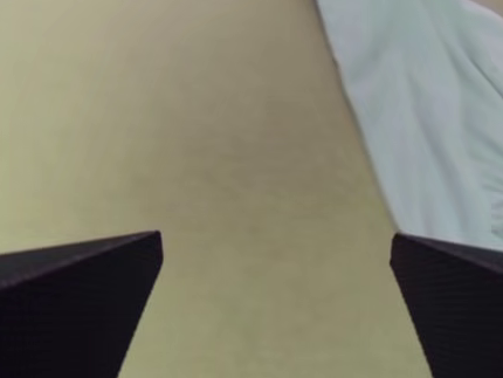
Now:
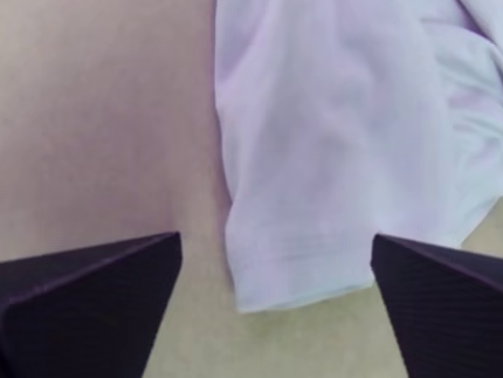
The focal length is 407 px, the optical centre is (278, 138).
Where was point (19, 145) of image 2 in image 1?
[258, 140]
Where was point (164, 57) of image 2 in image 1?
[317, 119]
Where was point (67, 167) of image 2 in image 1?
[278, 153]
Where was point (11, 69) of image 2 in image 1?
[254, 111]
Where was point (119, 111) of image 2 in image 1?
[299, 136]
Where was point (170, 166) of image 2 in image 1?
[318, 161]
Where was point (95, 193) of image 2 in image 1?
[288, 164]
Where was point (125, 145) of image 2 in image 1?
[301, 149]
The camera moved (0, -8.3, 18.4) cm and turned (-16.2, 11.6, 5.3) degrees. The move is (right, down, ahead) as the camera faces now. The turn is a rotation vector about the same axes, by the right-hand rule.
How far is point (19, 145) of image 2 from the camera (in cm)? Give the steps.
Match in image 1: (258, 140)
Lens distortion: too large to triangulate
Depth ≈ 10.8 cm
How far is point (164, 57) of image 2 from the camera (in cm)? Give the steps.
Match in image 1: (317, 119)
Lens distortion: too large to triangulate
Depth ≈ 14.1 cm
